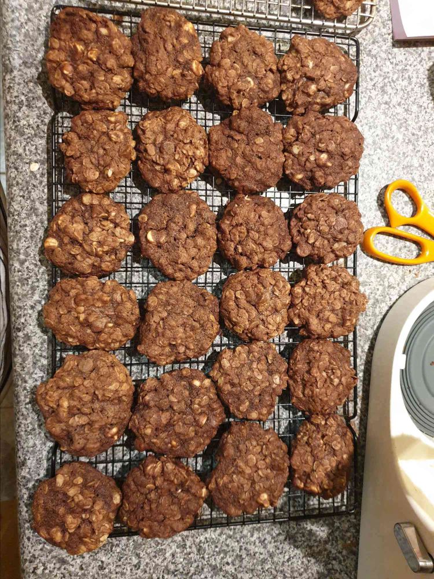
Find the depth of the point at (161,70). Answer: Around 0.417 m.
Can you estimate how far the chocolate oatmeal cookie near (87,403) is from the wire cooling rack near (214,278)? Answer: About 0.157 m.
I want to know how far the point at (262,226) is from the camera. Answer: It's roughly 0.434 m from the lens.
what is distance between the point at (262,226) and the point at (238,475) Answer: Roughly 0.210 m.
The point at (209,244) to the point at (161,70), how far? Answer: Close to 0.145 m.
